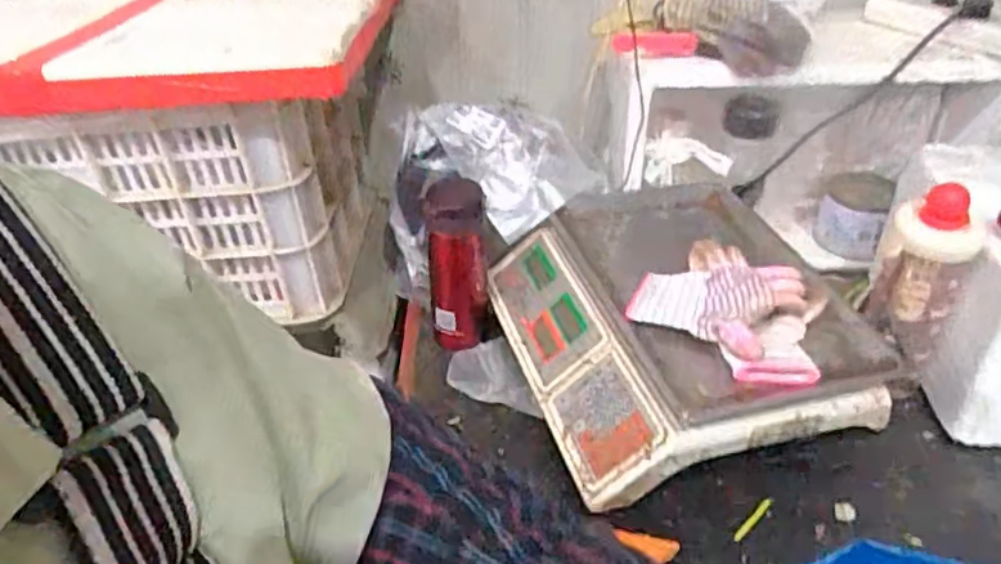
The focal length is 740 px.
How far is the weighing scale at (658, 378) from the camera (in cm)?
79.5
